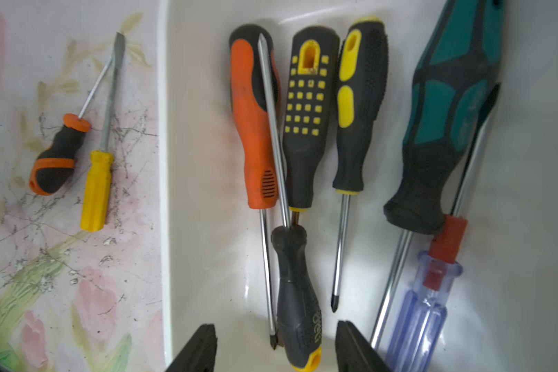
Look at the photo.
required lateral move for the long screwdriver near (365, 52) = right
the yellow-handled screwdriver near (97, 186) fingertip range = 20.0 cm
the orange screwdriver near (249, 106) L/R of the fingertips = left
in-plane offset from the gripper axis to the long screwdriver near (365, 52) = right 4.4 cm, up 9.8 cm
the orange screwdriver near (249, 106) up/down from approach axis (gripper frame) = up 7.5 cm
